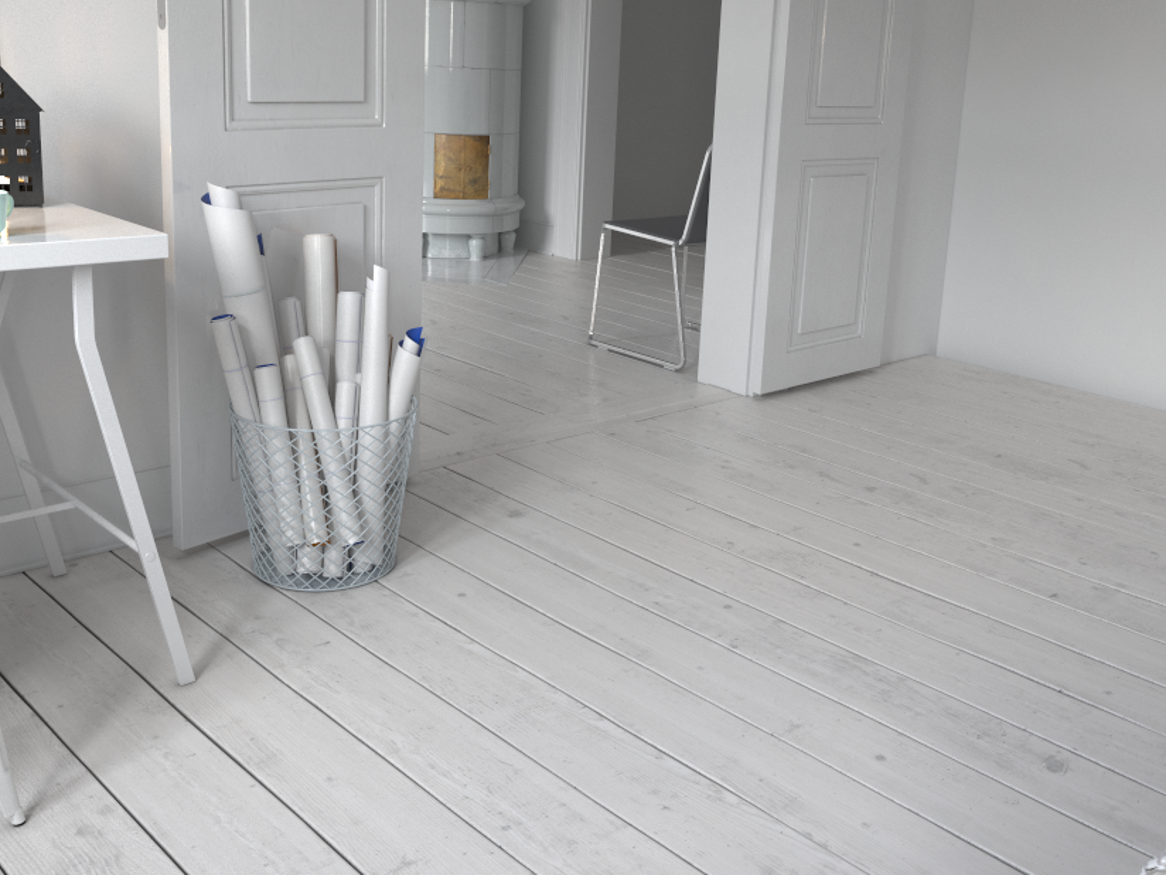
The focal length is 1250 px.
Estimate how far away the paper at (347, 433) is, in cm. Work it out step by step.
Opposite edges: (352, 380), (339, 577)
True size ≈ 40.9 cm
Apparent size = sqrt((352 - 339)^2 + (577 - 380)^2) = 197 px
Depth = focal length * true size / apparent size = 1250 * 40.9 / 197 = 259.5 cm
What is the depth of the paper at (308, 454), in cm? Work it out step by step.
Opposite edges: (291, 352), (320, 554)
True size ≈ 41.4 cm
Apparent size = sqrt((320 - 291)^2 + (554 - 352)^2) = 204 px
Depth = focal length * true size / apparent size = 1250 * 41.4 / 204 = 253.7 cm
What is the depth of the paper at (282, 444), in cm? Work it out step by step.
Opposite edges: (264, 364), (294, 546)
True size ≈ 36.5 cm
Apparent size = sqrt((294 - 264)^2 + (546 - 364)^2) = 184 px
Depth = focal length * true size / apparent size = 1250 * 36.5 / 184 = 248.0 cm
